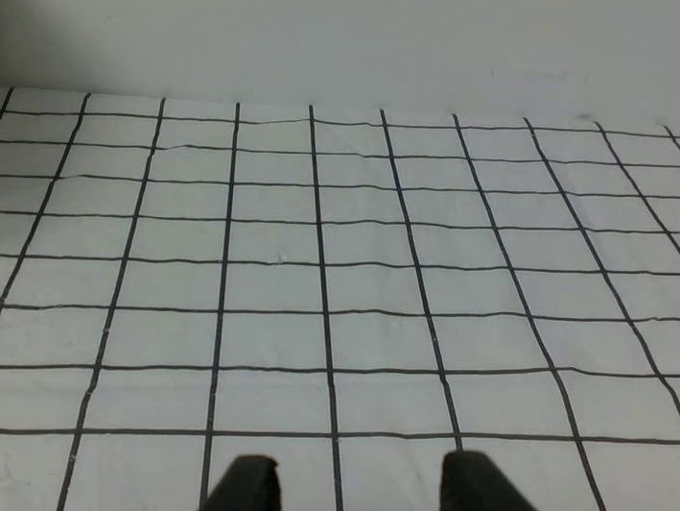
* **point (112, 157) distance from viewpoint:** 50 cm
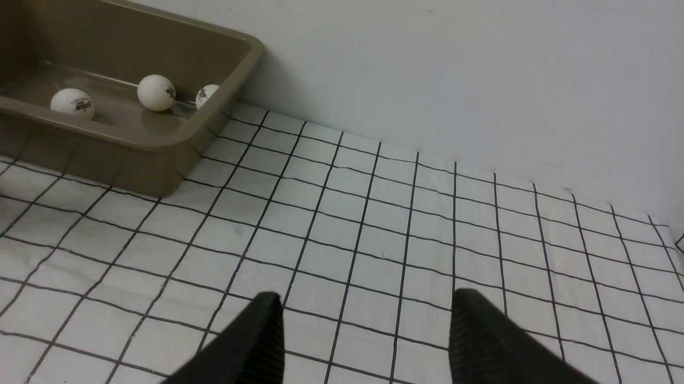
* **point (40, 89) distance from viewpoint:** 54 cm
